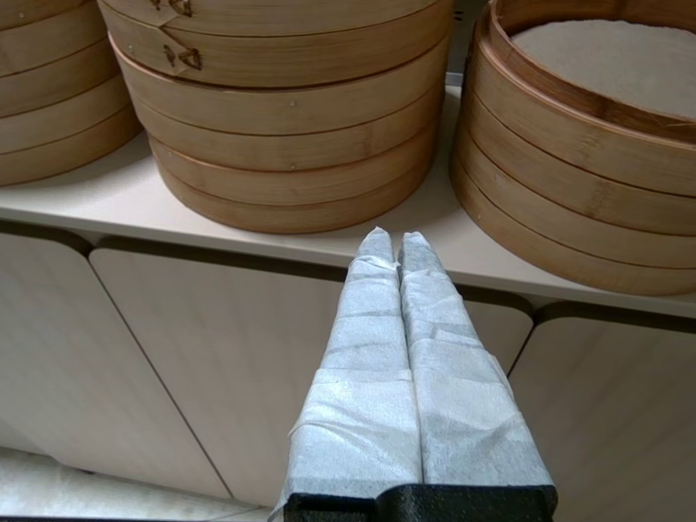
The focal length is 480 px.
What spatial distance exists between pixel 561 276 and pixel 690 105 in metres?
0.154

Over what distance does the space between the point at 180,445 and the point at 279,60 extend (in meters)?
0.838

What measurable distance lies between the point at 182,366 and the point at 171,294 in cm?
18.1

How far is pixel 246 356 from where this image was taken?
57.1 cm

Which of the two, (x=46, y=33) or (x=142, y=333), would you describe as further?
(x=142, y=333)

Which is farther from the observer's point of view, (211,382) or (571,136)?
(211,382)

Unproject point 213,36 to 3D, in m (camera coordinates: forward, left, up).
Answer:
(0.300, 0.083, 0.139)

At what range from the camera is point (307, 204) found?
0.392m

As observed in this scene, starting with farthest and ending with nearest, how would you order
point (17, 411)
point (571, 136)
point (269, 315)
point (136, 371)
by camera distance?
1. point (17, 411)
2. point (136, 371)
3. point (269, 315)
4. point (571, 136)

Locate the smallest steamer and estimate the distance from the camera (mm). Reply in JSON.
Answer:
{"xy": [619, 188], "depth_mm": 311}

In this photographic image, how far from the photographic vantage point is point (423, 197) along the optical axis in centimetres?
44.0

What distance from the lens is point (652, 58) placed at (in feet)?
1.288

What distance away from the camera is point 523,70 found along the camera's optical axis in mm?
315

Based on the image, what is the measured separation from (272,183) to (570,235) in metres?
0.227

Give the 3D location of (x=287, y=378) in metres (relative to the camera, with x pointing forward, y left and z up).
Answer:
(0.598, 0.075, -0.145)

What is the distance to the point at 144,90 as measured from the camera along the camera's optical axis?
365 millimetres

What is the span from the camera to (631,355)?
0.418 meters

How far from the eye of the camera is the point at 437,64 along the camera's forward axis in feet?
1.203
